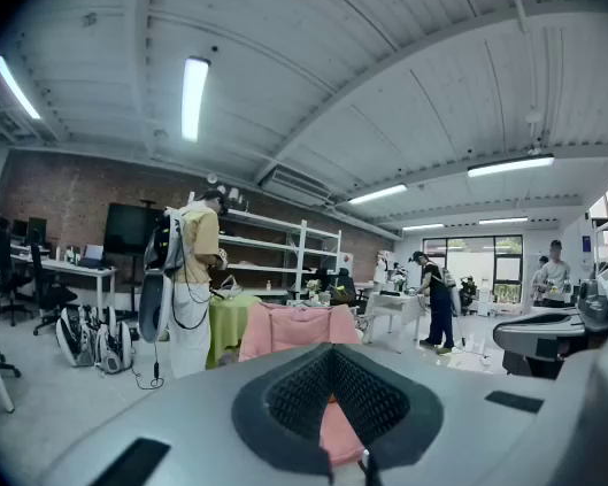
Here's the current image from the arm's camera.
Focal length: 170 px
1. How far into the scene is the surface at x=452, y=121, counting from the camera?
~132.5 centimetres
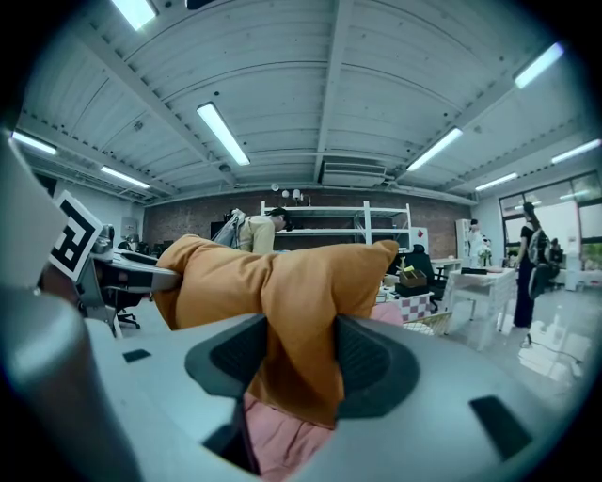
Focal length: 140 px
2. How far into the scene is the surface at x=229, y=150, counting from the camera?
~161.3 centimetres
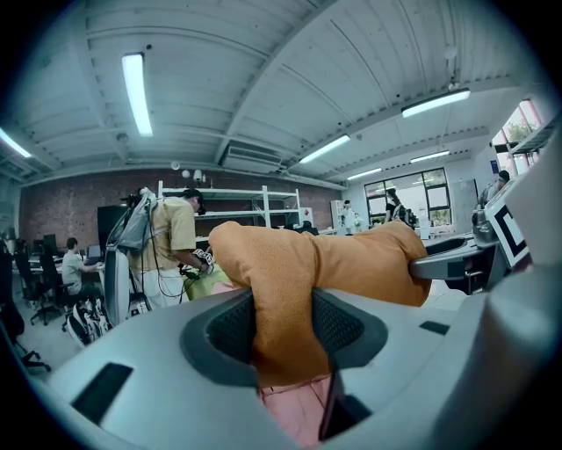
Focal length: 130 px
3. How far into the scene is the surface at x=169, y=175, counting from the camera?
~211.0 centimetres
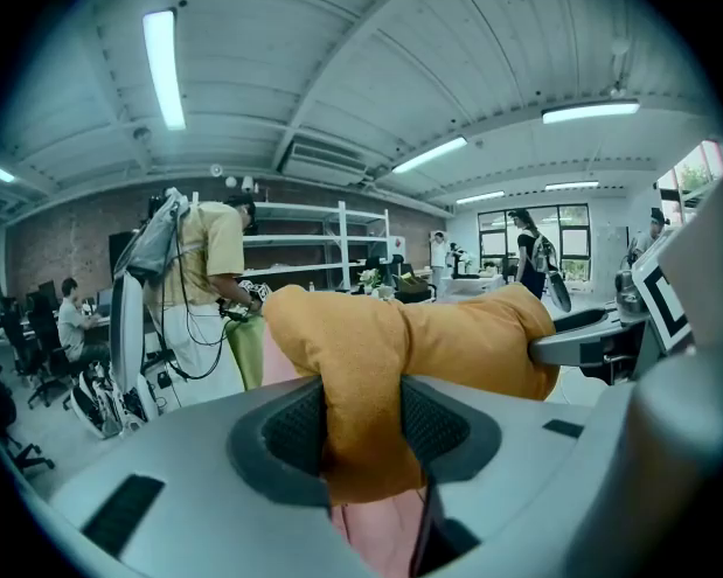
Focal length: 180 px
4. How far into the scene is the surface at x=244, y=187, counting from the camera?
~172.4 centimetres
